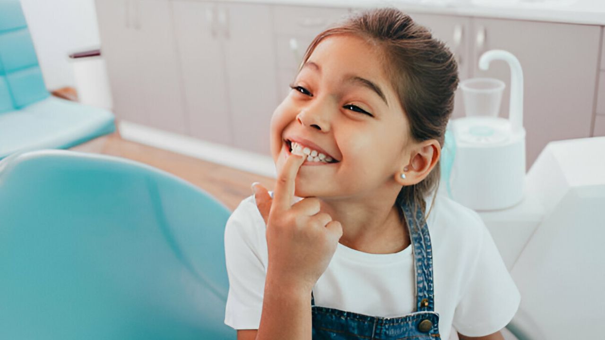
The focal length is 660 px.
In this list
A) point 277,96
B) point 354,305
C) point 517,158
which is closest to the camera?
point 354,305

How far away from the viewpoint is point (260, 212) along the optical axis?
3.05 feet

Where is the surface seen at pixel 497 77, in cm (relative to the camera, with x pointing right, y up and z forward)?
(70, 33, 238)

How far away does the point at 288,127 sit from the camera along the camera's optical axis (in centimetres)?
88

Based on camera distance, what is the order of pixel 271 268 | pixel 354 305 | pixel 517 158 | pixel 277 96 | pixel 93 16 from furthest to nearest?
pixel 93 16 > pixel 277 96 > pixel 517 158 > pixel 354 305 > pixel 271 268

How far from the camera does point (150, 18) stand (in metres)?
3.46

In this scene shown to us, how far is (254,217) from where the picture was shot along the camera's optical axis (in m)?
0.98

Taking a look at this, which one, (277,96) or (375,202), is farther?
(277,96)

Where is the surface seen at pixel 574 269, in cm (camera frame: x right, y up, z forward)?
(45, -16, 108)

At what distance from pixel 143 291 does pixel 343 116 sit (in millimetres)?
418

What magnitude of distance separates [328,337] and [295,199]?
0.71 feet

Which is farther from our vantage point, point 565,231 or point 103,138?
point 103,138

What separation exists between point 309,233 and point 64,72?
4.72m

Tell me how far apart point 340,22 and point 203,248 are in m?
0.43

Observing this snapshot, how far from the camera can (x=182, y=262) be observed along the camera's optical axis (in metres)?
1.06

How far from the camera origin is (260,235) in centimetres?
97

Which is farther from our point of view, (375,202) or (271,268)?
(375,202)

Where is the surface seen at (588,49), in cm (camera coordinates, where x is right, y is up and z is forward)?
(93, 39, 214)

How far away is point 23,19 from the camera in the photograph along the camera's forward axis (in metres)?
3.17

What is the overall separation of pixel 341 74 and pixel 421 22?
1.71 metres

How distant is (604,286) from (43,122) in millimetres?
2482

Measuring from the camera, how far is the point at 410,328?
98 centimetres

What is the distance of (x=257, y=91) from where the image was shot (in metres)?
3.11
